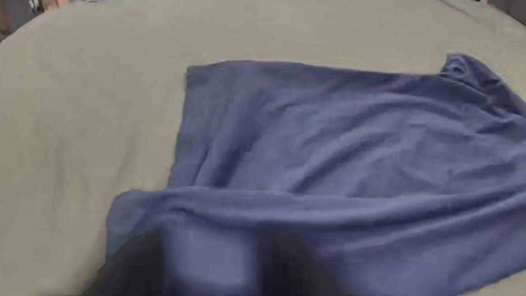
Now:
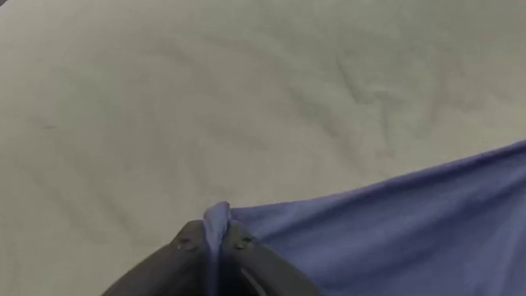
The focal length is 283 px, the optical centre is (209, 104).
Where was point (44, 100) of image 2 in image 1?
[92, 73]
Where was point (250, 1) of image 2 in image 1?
[241, 29]
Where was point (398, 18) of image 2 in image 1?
[343, 43]
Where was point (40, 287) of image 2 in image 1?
[83, 160]
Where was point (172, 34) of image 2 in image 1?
[185, 43]
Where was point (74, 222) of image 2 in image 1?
[113, 128]
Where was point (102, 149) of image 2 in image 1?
[135, 96]
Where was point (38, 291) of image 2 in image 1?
[81, 163]
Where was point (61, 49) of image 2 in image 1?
[103, 46]
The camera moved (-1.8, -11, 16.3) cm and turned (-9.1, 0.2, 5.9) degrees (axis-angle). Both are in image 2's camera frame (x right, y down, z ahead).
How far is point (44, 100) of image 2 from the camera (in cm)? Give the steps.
Match in image 1: (92, 73)
Lens distortion: too large to triangulate
Estimated depth ≈ 33.1 cm
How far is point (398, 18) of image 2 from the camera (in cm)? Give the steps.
Match in image 1: (343, 43)
Lens distortion: too large to triangulate
Estimated depth ≈ 33.4 cm
